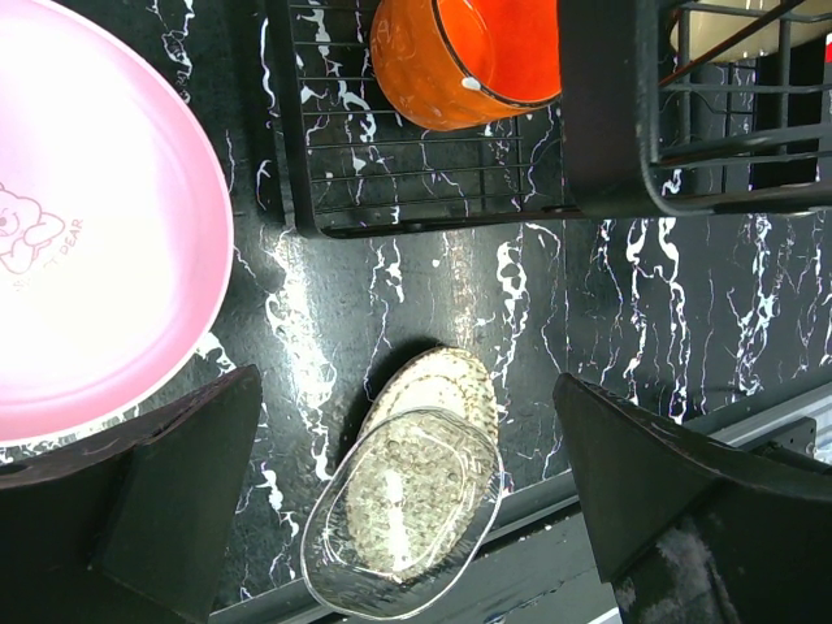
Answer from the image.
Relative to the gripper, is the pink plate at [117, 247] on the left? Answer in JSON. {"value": true}
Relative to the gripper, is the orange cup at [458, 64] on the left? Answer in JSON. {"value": false}
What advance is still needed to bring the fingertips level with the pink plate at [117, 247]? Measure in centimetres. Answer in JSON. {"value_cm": 11.0}
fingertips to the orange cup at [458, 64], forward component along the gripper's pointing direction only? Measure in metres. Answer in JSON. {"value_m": 0.136}
